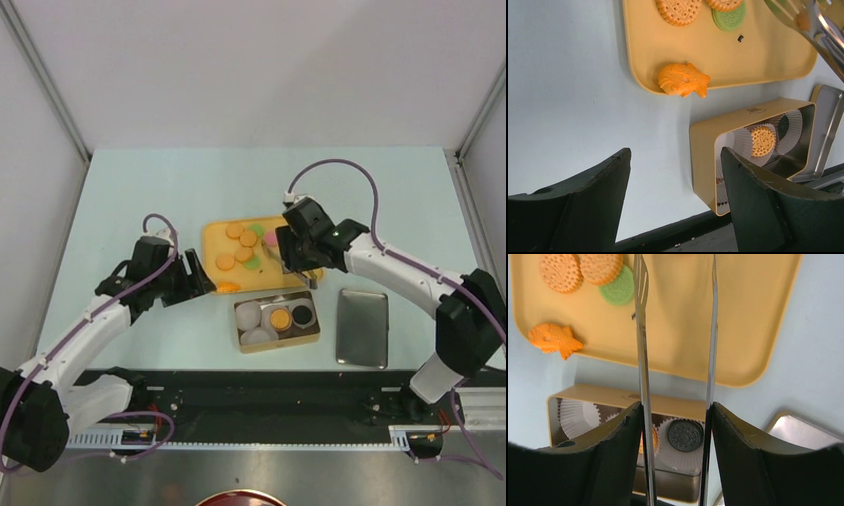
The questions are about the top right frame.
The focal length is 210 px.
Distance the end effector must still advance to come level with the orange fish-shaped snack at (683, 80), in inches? Still 3.4 inches.
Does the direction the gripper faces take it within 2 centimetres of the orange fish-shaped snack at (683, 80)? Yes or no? Yes.
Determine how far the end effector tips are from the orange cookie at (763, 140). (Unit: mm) About 192 millimetres straight-line.
